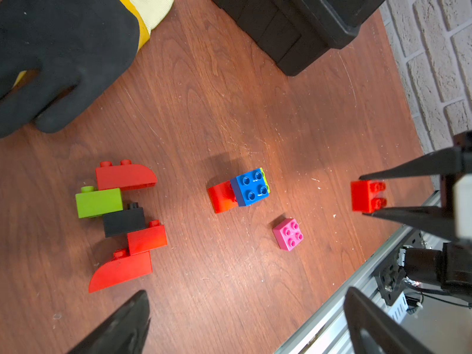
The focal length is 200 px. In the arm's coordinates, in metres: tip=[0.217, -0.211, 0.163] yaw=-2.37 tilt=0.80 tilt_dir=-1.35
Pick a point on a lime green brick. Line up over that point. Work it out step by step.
Lime green brick: at (96, 203)
Where the gripper would land: (185, 252)
Gap right in the image ~ -0.083 m
Gap up in the image ~ 0.048 m
Image right, in the arm's axes = (cos(yaw), sin(yaw)) = (cos(-2.37), sin(-2.37)) = (-0.717, -0.697)
Image up, in the arm's axes = (-sin(yaw), cos(yaw)) = (0.697, -0.717)
Move = gap right * image right + gap up * image up = -0.083 * (-0.717, -0.697) + 0.048 * (0.697, -0.717) = (0.093, 0.023) m
Target = tip + move = (0.217, -0.211) + (0.093, 0.023) = (0.310, -0.188) m
Distance to move = sqrt(0.093**2 + 0.023**2) = 0.096 m
Already lined up (within 0.02 m)? 0.096 >= 0.02, so no
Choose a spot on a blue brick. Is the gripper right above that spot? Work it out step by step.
Blue brick: at (250, 187)
Where the gripper would land: (185, 252)
Gap right in the image ~ 0.052 m
Gap up in the image ~ 0.066 m
Image right, in the arm's axes = (cos(yaw), sin(yaw)) = (cos(-2.37), sin(-2.37)) = (-0.717, -0.697)
Image up, in the arm's axes = (-sin(yaw), cos(yaw)) = (0.697, -0.717)
Move = gap right * image right + gap up * image up = 0.052 * (-0.717, -0.697) + 0.066 * (0.697, -0.717) = (0.009, -0.084) m
Target = tip + move = (0.217, -0.211) + (0.009, -0.084) = (0.226, -0.295) m
Distance to move = sqrt(0.009**2 + (-0.084)**2) = 0.084 m
Lined up (within 0.02 m)? 0.084 >= 0.02, so no
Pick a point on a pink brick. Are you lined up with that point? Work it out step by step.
Pink brick: at (287, 232)
Where the gripper would land: (185, 252)
Gap right in the image ~ 0.132 m
Gap up in the image ~ 0.018 m
Image right, in the arm's axes = (cos(yaw), sin(yaw)) = (cos(-2.37), sin(-2.37)) = (-0.717, -0.697)
Image up, in the arm's axes = (-sin(yaw), cos(yaw)) = (0.697, -0.717)
Move = gap right * image right + gap up * image up = 0.132 * (-0.717, -0.697) + 0.018 * (0.697, -0.717) = (-0.082, -0.105) m
Target = tip + move = (0.217, -0.211) + (-0.082, -0.105) = (0.135, -0.316) m
Distance to move = sqrt((-0.082)**2 + (-0.105)**2) = 0.133 m
Lined up (within 0.02 m)? 0.133 >= 0.02, so no
